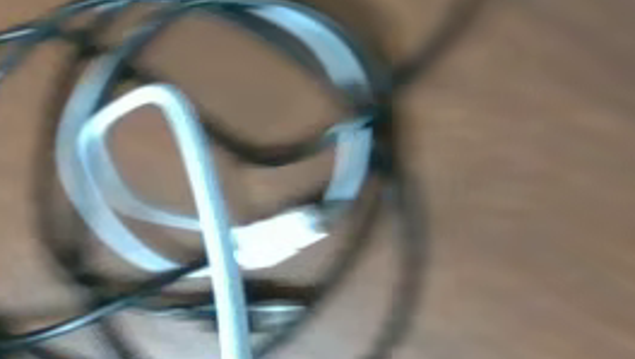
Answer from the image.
In this image, the depth of the surface at (580,345) is roughly 26.3 centimeters.
Along the camera's viewing axis, the surface at (626,201) is 26.3 centimeters out.
From the viewpoint of this photo, the surface at (523,15) is 27.3 centimeters away.
